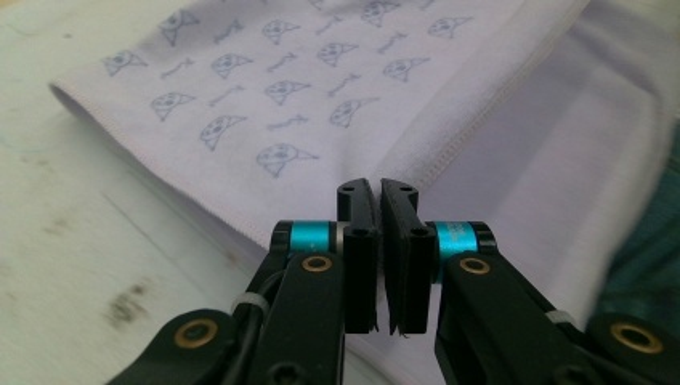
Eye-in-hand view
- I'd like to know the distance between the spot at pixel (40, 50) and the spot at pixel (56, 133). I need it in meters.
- 0.108 meters
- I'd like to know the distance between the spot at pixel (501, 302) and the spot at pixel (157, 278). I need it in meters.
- 0.175 meters
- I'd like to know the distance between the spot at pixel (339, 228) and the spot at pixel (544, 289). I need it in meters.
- 0.140 meters
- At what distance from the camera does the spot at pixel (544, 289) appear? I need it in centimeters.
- 17.4 centimeters
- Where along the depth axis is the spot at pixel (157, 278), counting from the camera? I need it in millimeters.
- 183 millimeters
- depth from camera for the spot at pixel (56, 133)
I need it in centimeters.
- 23.9 centimeters
